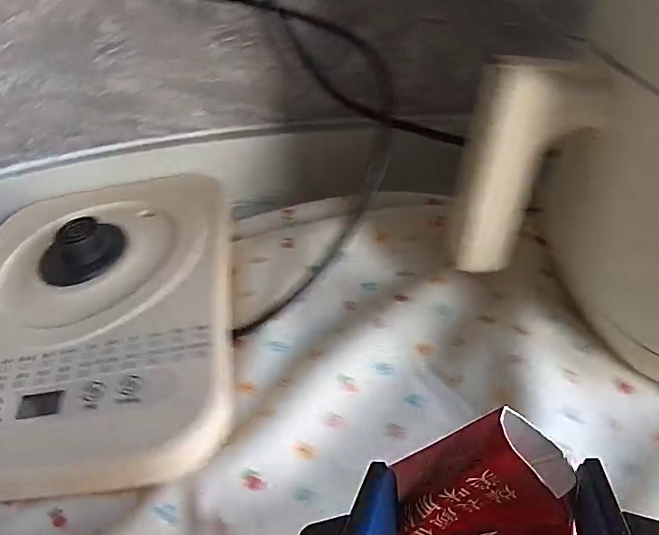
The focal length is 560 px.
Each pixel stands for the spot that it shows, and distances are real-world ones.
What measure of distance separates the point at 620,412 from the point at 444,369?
8.5 centimetres

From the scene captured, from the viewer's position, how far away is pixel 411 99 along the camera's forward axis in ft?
1.23

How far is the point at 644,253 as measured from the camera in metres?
0.21

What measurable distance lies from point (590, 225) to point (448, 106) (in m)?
0.17

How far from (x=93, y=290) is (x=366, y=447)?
0.16 m

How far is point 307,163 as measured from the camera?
0.38 meters

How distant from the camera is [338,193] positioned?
1.266 ft

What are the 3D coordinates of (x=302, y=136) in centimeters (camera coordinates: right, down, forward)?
(-2.1, -8.8, 37.2)

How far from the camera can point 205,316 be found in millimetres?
251

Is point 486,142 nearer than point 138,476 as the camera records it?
No

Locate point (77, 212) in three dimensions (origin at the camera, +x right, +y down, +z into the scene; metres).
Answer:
(-0.170, -0.040, 0.342)

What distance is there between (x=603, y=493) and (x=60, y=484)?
7.71 inches

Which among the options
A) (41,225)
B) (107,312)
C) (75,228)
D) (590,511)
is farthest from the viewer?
(41,225)

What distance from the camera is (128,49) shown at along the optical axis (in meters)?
0.33

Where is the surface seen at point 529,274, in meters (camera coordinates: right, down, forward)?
(0.110, 0.003, 0.294)

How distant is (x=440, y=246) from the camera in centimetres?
31.8

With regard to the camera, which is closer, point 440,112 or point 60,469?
point 60,469

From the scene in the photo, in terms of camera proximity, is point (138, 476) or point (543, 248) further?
point (543, 248)

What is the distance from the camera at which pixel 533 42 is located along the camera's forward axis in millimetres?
353

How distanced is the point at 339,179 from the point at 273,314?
14.0 centimetres

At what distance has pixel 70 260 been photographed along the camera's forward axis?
285 millimetres

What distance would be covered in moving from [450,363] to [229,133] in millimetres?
223

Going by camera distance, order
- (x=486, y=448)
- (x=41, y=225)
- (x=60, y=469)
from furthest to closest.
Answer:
(x=41, y=225), (x=60, y=469), (x=486, y=448)
